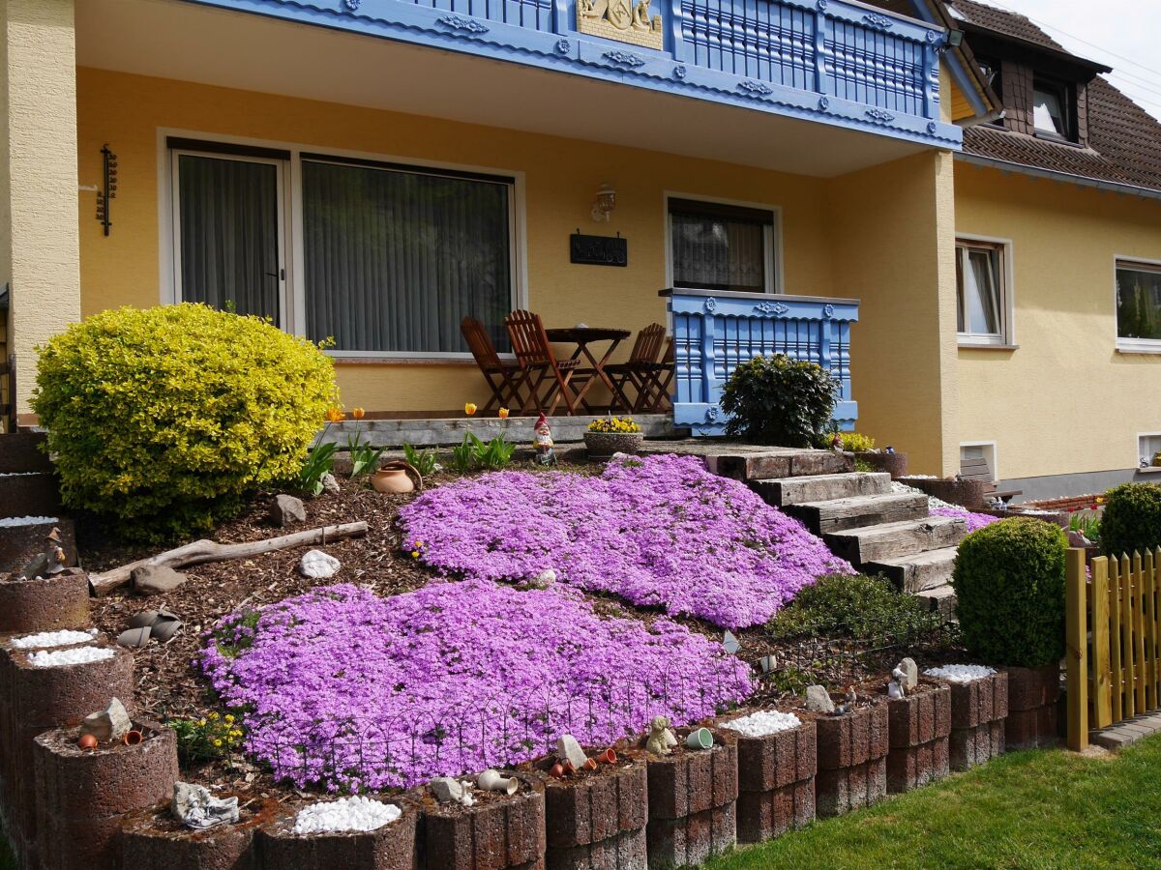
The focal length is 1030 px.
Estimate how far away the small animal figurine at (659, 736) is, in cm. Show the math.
Edge pixels: (661, 715), (661, 756)
Real size: about 14.5 cm
Size in the image = 756 - 715 = 41 px
Distance from the camera = focal length * real size / size in the image = 1030 * 14.5 / 41 = 364.3 cm
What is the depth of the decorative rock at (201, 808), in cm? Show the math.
Edge pixels: (171, 802), (239, 813)
Real size: about 20.2 cm
Size in the image = sqrt((239 - 171)^2 + (813 - 802)^2) = 69 px
Distance from the camera = focal length * real size / size in the image = 1030 * 20.2 / 69 = 301.5 cm
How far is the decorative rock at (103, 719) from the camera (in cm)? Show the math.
Edge pixels: (82, 733), (122, 703)
Real size: about 15.9 cm
Size in the image = sqrt((122 - 82)^2 + (733 - 703)^2) = 50 px
Distance from the camera = focal length * real size / size in the image = 1030 * 15.9 / 50 = 327.5 cm
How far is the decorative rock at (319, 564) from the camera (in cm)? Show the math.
Edge pixels: (298, 565), (341, 565)
Real size: about 21.8 cm
Size in the image = 341 - 298 = 43 px
Distance from the camera = focal length * real size / size in the image = 1030 * 21.8 / 43 = 522.2 cm
